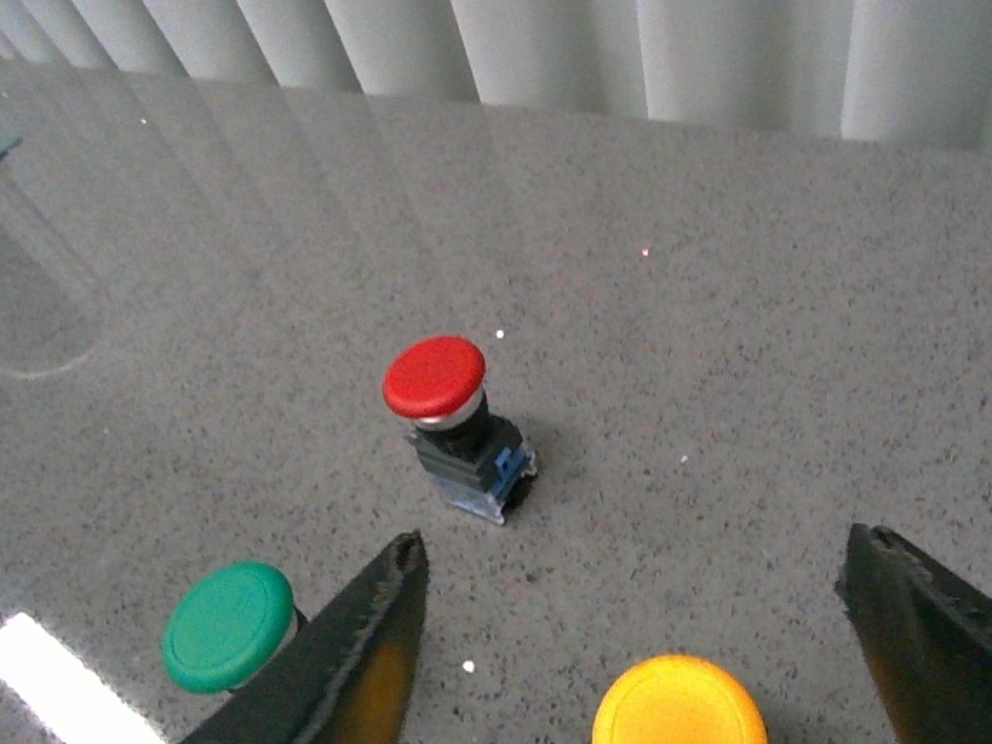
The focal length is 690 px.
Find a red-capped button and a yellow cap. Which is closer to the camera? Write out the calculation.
Red-capped button: at (435, 378), depth ≈ 25.7 cm
Yellow cap: at (681, 739), depth ≈ 15.4 cm
Compare the depths: 15.4 < 25.7
Answer: yellow cap
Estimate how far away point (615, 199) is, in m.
0.44
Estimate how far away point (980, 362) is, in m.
0.30
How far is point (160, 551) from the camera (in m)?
0.33
